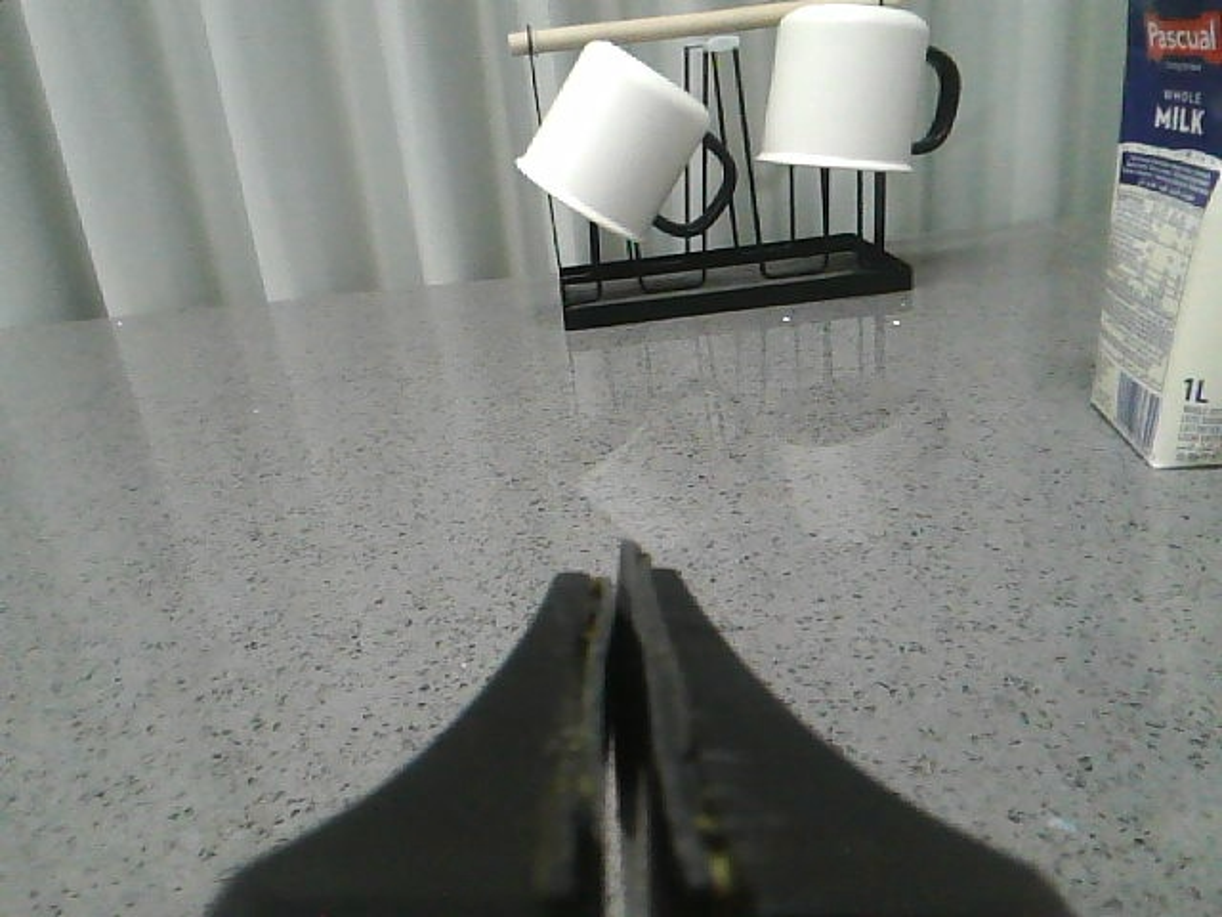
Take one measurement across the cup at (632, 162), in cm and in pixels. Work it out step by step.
Actual span ≈ 8.8 cm
Edges: (595, 223), (679, 88)
Apparent span = √((679 − 595)² + (223 − 88)²) = 159 px
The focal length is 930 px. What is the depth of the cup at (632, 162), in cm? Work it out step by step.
Distance from the camera = focal length × actual span ÷ apparent span = 930 × 8.8 ÷ 159 = 51.5 cm
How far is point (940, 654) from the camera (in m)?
0.260
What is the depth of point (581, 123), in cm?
53.5
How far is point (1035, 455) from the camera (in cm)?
36.8
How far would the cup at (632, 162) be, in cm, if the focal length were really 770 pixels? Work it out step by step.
Distance from the camera = focal length × actual span ÷ apparent span = 770 × 8.8 ÷ 159 = 42.6 cm
